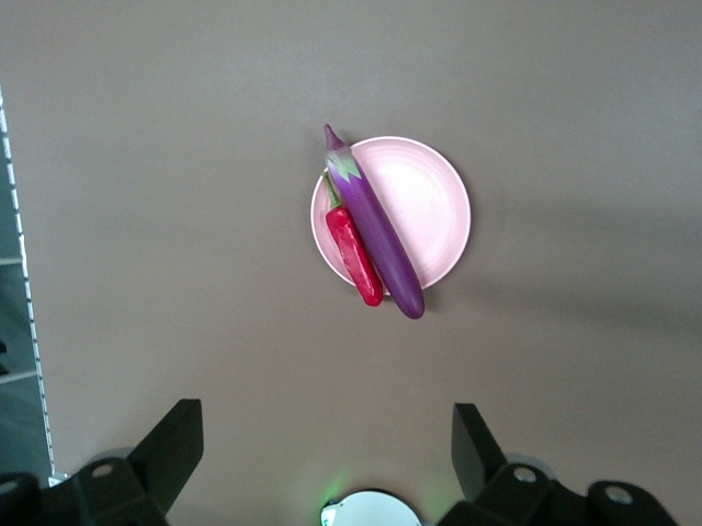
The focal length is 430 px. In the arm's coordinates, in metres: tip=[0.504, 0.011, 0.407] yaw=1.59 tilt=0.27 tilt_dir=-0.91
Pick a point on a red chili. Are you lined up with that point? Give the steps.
Red chili: pixel (344, 232)
Going straight down, the gripper lands at: (412, 239)
Offset right in the image ≈ -0.082 m
Offset up in the image ≈ 0.014 m
Image right, in the arm's axes = (cos(yaw), sin(yaw)) = (cos(1.59), sin(1.59)) = (-0.019, 1.000)
Image up, in the arm's axes = (-sin(yaw), cos(yaw)) = (-1.000, -0.019)
Move = offset right * image right + offset up * image up = -0.082 * (-0.019, 1.000) + 0.014 * (-1.000, -0.019) = (-0.012, -0.082) m
Target = tip + move = (0.504, 0.011) + (-0.012, -0.082) = (0.492, -0.071) m
Distance to move = sqrt((-0.012)^2 + (-0.082)^2) = 0.083 m
Lined up (within 0.02 m)? 0.083 >= 0.02, so no
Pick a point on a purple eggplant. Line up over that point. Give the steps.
Purple eggplant: pixel (386, 251)
Going straight down, the gripper lands at: (412, 239)
Offset right in the image ≈ -0.027 m
Offset up in the image ≈ -0.005 m
Image right, in the arm's axes = (cos(yaw), sin(yaw)) = (cos(1.59), sin(1.59)) = (-0.019, 1.000)
Image up, in the arm's axes = (-sin(yaw), cos(yaw)) = (-1.000, -0.019)
Move = offset right * image right + offset up * image up = -0.027 * (-0.019, 1.000) + (-0.005) * (-1.000, -0.019) = (0.006, -0.027) m
Target = tip + move = (0.504, 0.011) + (0.006, -0.027) = (0.510, -0.016) m
Distance to move = sqrt(0.006^2 + (-0.027)^2) = 0.028 m
Lined up already (within 0.02 m)? 0.028 >= 0.02, so no
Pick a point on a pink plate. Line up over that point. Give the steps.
Pink plate: pixel (420, 191)
Going straight down, the gripper lands at: (412, 239)
Offset right in the image ≈ 0.008 m
Offset up in the image ≈ 0.062 m
Image right, in the arm's axes = (cos(yaw), sin(yaw)) = (cos(1.59), sin(1.59)) = (-0.019, 1.000)
Image up, in the arm's axes = (-sin(yaw), cos(yaw)) = (-1.000, -0.019)
Move = offset right * image right + offset up * image up = 0.008 * (-0.019, 1.000) + 0.062 * (-1.000, -0.019) = (-0.062, 0.007) m
Target = tip + move = (0.504, 0.011) + (-0.062, 0.007) = (0.442, 0.018) m
Distance to move = sqrt((-0.062)^2 + 0.007^2) = 0.062 m
Lined up already (within 0.02 m)? 0.062 >= 0.02, so no
